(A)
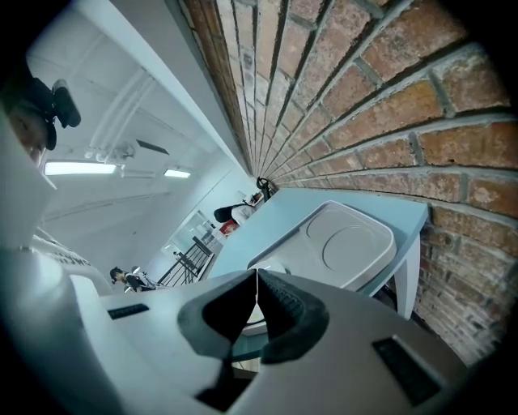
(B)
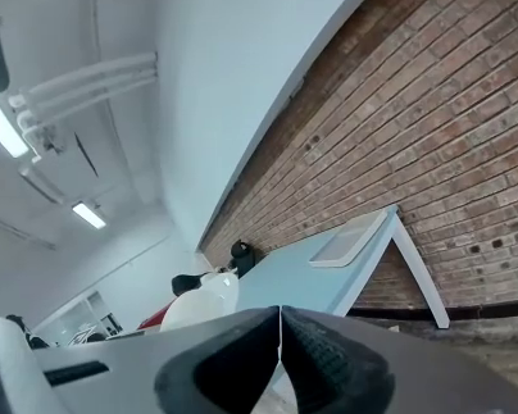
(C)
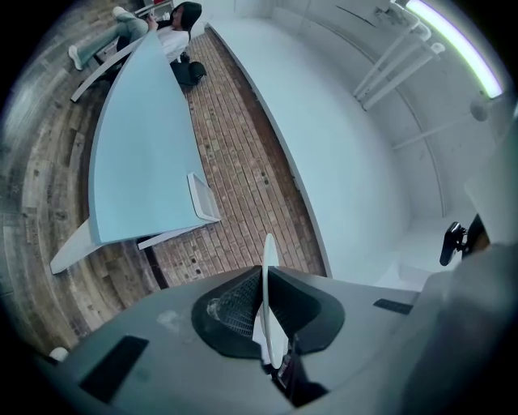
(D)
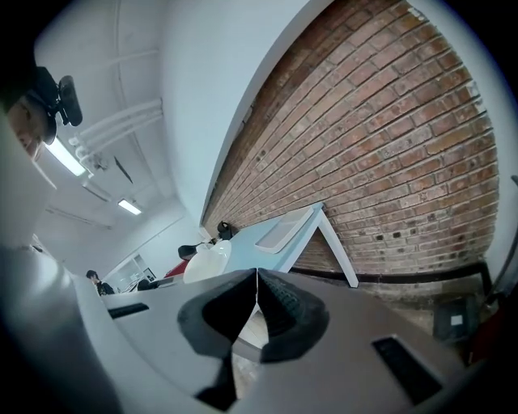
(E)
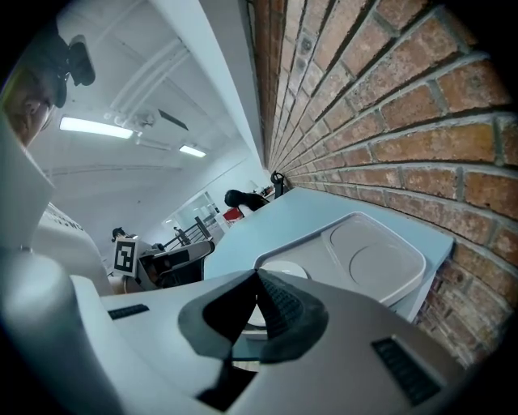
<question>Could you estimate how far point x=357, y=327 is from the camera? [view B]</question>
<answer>7.5 centimeters</answer>
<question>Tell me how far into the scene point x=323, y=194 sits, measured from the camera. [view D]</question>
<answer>62.5 centimeters</answer>
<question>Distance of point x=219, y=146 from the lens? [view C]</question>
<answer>75.6 centimeters</answer>
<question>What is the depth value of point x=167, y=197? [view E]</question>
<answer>391.5 centimeters</answer>
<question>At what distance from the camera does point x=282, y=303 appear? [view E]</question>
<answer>7.0 centimeters</answer>
